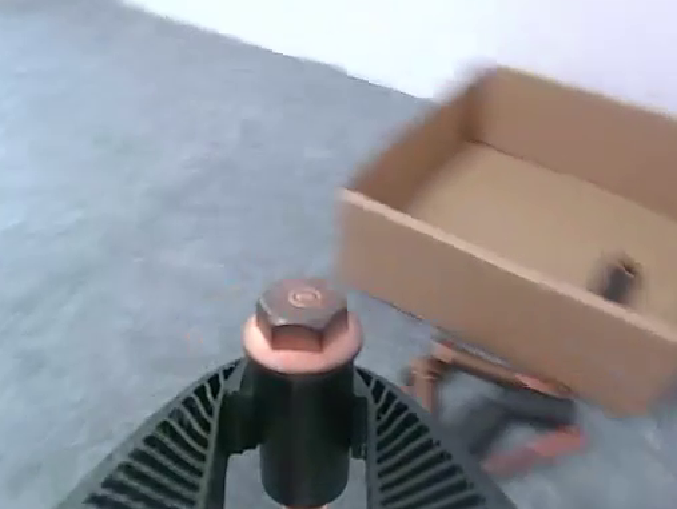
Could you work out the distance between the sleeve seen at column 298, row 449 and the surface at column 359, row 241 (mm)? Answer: Looks like 229 millimeters.
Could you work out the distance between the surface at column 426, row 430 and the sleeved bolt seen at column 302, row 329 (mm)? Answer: Looks like 28 millimeters.
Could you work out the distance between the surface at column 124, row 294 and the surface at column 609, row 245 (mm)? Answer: Looks like 307 millimeters.
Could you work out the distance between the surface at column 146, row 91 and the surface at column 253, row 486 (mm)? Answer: Looks like 375 millimeters.
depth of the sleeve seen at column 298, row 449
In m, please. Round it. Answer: Around 0.12 meters.
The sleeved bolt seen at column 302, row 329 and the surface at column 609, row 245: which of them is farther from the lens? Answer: The surface at column 609, row 245 is the farther one.
